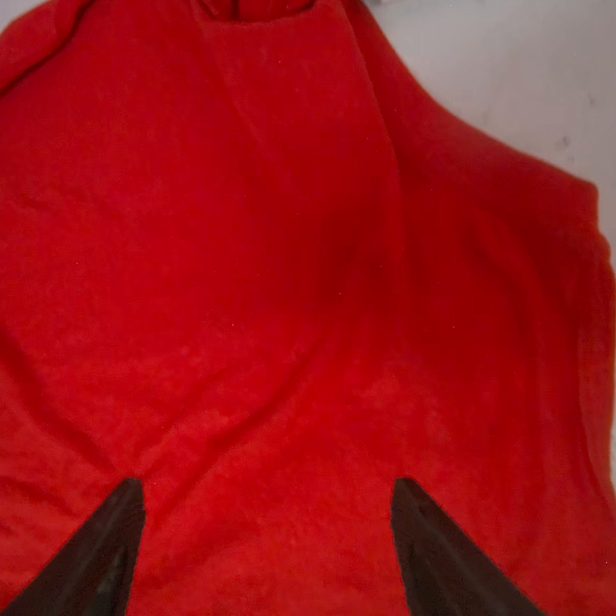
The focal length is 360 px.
Measured left/right from the fingertips, the red t-shirt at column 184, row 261 sits 4.6 cm left.
Looking down the gripper's axis, the fingertips are behind the red t-shirt by 14.6 cm.
